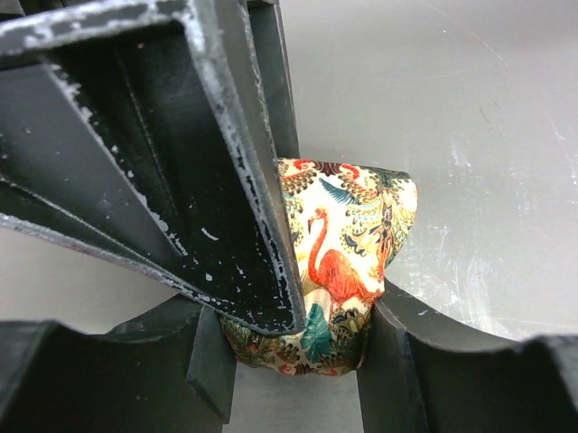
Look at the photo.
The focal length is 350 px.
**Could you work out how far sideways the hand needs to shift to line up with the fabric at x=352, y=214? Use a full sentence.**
Seen from the wrist camera, the fabric at x=352, y=214 is offset from the fingertips by 0.015 m to the right.

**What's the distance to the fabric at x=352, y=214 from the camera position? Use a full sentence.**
The photo places the fabric at x=352, y=214 at a depth of 0.092 m.

